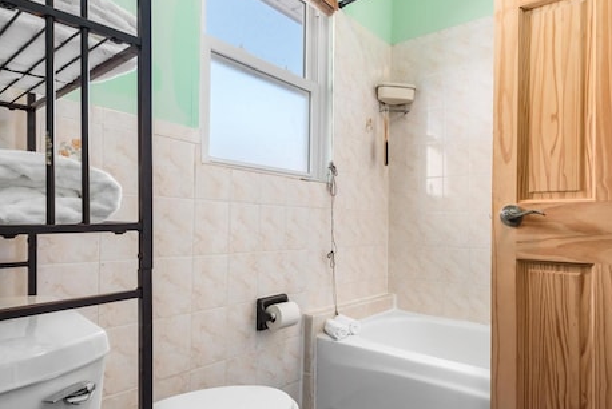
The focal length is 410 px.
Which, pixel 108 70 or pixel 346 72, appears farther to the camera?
pixel 346 72

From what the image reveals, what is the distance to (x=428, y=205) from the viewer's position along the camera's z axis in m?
2.46

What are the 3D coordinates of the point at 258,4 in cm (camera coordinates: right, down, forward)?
(-22, -96, 207)

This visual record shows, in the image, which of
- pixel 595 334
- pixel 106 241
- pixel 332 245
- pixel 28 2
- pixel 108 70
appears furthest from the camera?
pixel 332 245

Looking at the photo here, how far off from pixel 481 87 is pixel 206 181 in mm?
1600

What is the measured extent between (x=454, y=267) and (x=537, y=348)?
112cm

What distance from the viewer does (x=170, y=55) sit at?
5.23 ft

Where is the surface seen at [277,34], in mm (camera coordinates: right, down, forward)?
(-137, -856, 2154)

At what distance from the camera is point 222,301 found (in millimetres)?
1691

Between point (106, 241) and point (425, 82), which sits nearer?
point (106, 241)

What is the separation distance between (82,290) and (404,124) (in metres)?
1.99

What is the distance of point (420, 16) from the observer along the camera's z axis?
2550 millimetres

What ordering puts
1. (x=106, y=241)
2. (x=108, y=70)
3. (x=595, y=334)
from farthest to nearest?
(x=106, y=241), (x=595, y=334), (x=108, y=70)

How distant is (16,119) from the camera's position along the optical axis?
122 cm

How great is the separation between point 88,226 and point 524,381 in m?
1.29

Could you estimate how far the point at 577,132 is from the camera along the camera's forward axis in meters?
1.18

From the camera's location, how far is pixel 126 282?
1424 mm

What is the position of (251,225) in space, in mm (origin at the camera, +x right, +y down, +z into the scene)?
(-230, 93, 1818)

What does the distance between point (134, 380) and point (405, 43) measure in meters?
2.34

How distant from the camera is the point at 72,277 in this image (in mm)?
1307

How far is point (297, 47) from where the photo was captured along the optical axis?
2.25m

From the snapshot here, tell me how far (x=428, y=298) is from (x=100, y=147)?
6.23 feet

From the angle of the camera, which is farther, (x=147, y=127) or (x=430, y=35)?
(x=430, y=35)
